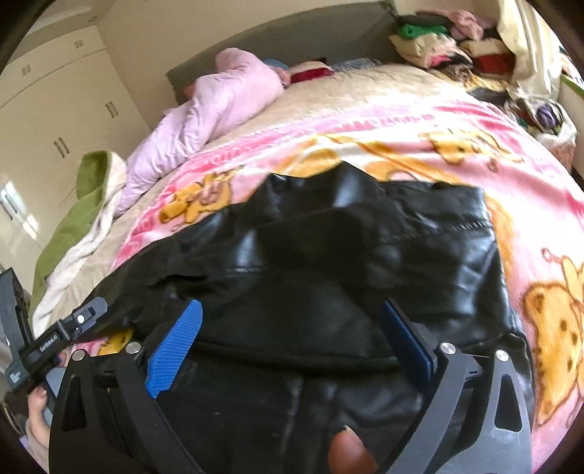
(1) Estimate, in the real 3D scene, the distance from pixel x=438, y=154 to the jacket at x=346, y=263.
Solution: 277 mm
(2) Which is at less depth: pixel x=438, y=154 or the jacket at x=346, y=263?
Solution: the jacket at x=346, y=263
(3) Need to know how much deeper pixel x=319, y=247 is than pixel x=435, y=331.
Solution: 76 mm
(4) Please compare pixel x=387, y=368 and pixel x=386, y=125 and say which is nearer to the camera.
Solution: pixel x=387, y=368
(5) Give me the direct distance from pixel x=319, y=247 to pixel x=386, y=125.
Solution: 390 mm
